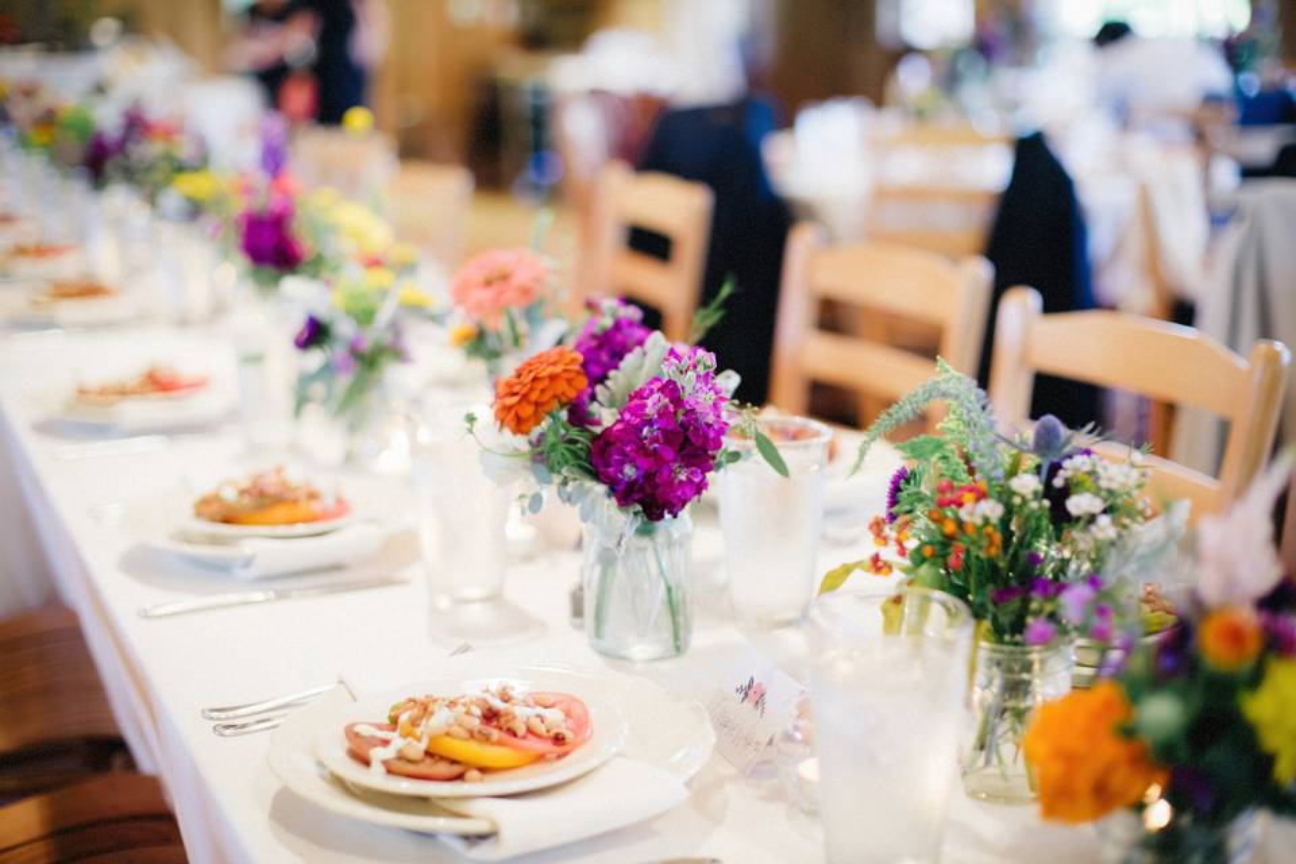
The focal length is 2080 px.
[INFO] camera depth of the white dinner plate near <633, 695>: 4.5 ft.
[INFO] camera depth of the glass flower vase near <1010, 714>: 4.3 ft.
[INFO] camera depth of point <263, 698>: 4.7 ft.
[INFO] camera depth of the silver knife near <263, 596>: 5.3 ft.
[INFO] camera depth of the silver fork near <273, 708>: 4.7 ft.
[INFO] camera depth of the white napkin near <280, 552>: 5.4 ft.
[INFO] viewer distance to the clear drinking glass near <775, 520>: 5.0 ft.
